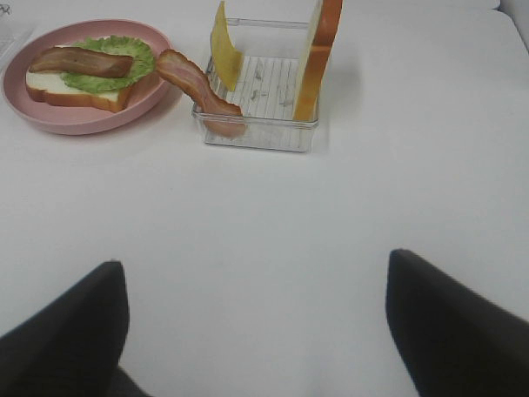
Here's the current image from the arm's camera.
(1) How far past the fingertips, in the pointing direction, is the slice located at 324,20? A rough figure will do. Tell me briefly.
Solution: 35 cm along the approach axis.
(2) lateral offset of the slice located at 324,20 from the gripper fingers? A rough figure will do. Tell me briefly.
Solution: Should be 8 cm to the right.
